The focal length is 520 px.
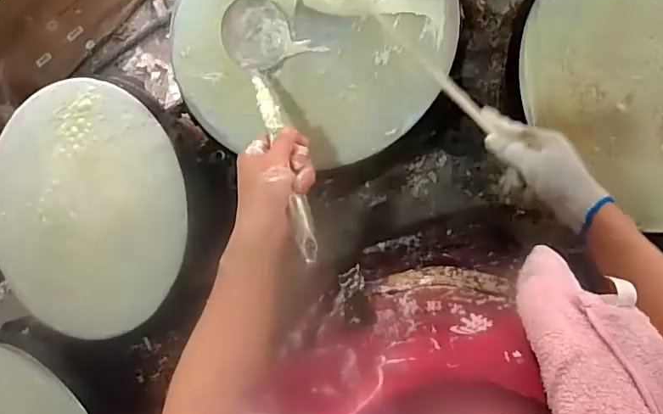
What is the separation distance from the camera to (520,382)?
0.280 metres

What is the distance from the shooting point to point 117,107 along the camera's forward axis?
692 mm

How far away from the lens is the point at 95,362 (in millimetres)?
832

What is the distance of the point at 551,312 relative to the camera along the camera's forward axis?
313 mm

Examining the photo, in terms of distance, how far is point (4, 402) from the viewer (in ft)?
2.374

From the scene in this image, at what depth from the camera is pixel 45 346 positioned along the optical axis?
0.816 metres

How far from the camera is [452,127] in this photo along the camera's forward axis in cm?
94.1

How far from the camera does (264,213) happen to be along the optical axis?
47.7 centimetres
